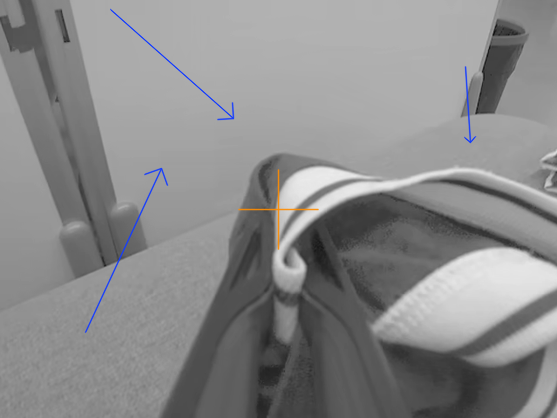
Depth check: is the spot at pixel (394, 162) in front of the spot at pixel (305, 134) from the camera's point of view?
Yes

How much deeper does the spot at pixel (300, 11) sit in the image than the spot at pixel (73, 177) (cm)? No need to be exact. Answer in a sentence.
The depth gap between the spot at pixel (73, 177) and the farther spot at pixel (300, 11) is 9 cm.

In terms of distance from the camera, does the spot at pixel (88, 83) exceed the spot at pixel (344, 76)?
No

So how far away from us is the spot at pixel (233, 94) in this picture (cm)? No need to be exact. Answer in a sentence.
The z-distance from the camera to the spot at pixel (233, 94) is 63 cm.

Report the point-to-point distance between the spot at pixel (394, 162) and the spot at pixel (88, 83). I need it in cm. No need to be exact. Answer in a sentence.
Going straight from the spot at pixel (394, 162) to the spot at pixel (88, 83) covers 38 cm.

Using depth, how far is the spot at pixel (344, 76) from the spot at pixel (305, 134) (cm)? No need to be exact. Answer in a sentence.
From the spot at pixel (344, 76) to the spot at pixel (305, 134) it is 12 cm.

